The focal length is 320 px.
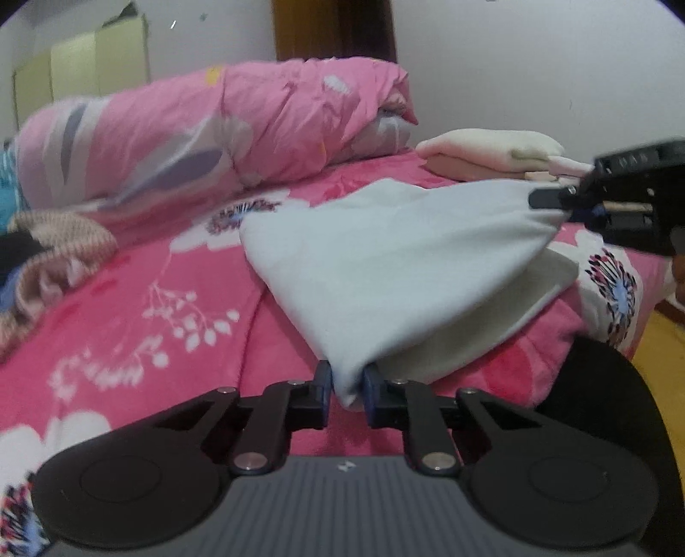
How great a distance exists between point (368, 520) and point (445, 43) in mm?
2077

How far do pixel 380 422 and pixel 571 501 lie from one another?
65mm

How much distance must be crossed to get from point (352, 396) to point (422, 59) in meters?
2.164

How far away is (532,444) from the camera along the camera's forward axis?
6.0 centimetres

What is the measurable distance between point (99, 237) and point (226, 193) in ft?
0.901

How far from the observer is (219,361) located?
219 mm

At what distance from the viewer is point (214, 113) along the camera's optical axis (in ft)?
1.567

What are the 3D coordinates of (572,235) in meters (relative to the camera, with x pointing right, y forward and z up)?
(0.298, 0.336, 0.075)

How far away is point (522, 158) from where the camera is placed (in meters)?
0.468

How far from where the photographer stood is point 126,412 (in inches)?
7.02

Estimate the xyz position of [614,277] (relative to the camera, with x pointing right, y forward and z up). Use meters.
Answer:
(0.302, 0.262, 0.017)

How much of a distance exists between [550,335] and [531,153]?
1.443 feet

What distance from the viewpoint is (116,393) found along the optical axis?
0.636ft

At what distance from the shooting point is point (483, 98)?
1.359 m

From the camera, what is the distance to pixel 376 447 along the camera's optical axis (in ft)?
0.497

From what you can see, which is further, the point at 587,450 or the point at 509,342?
the point at 509,342

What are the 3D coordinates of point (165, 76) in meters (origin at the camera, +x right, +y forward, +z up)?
(-1.406, 1.774, 1.697)

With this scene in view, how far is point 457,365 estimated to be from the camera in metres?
0.163

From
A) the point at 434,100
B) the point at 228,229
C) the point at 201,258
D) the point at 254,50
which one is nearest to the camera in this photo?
the point at 201,258

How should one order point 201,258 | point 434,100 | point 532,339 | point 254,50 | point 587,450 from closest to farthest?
1. point 587,450
2. point 532,339
3. point 201,258
4. point 434,100
5. point 254,50

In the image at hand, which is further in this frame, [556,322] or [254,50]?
[254,50]

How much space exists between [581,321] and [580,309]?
0.011 meters

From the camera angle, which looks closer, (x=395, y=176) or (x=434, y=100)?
(x=395, y=176)
